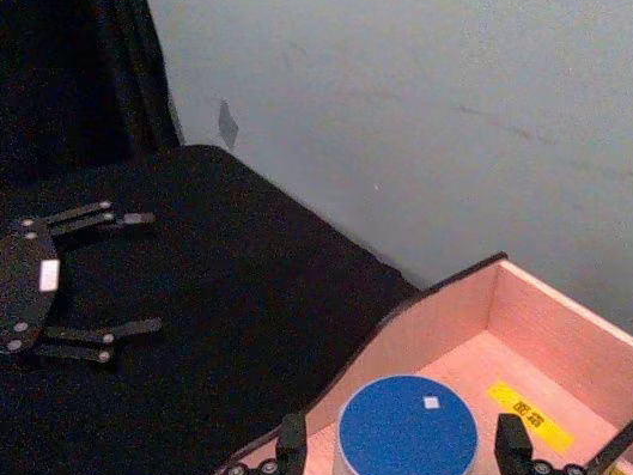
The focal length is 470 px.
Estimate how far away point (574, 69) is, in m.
0.270
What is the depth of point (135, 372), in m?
0.380
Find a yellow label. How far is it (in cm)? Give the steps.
Location: (509, 399)
Edges: (493, 385), (568, 447)
Size in the image = √((568 − 493)² + (447 − 385)²) = 97 px
True size ≈ 4.9 cm
Distance from the camera = focal length × true size ÷ size in the image = 470 × 4.9 ÷ 97 = 23.7 cm
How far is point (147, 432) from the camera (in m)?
0.337
